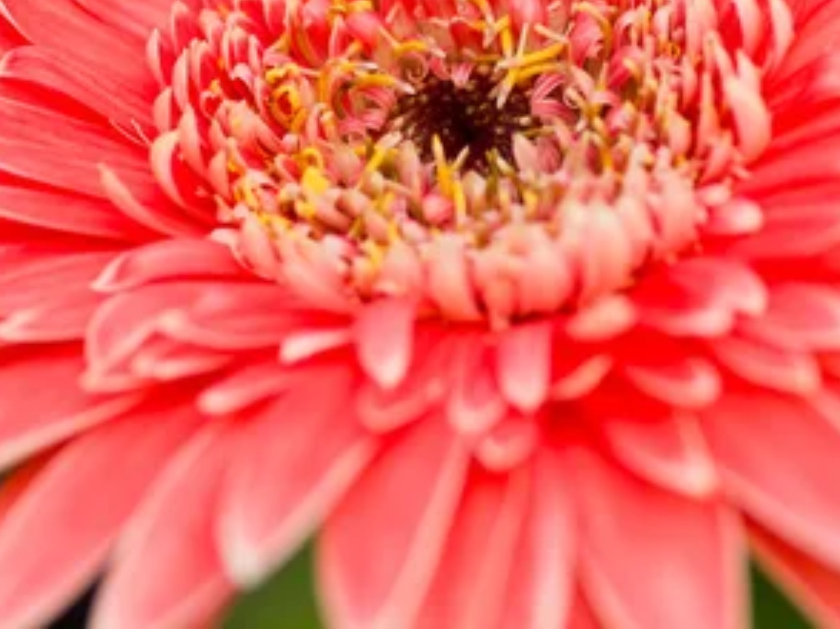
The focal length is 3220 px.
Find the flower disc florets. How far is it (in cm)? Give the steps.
Pixel: (472, 95)
Opposite edges: (164, 135), (747, 61)
Size in pixels = √((747 - 164)² + (135 - 61)²) = 588 px
Physical size ≈ 3.4 cm
Distance from the camera = focal length · physical size / size in pixels = 3220 · 3.4 / 588 = 18.6 cm
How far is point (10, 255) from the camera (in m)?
0.169
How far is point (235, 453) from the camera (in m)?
0.154
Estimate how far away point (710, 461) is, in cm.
14.8
